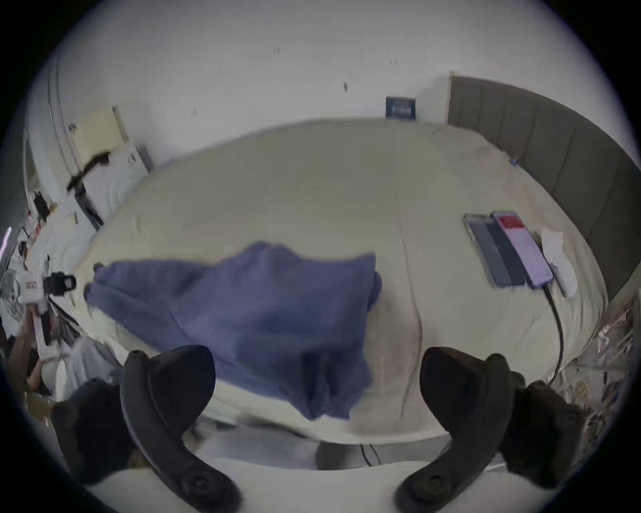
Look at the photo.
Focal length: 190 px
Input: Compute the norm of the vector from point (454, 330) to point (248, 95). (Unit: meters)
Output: Approximately 0.871 meters
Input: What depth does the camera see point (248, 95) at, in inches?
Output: Approximately 20.0 inches
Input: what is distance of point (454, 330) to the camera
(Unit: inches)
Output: Approximately 6.5 inches
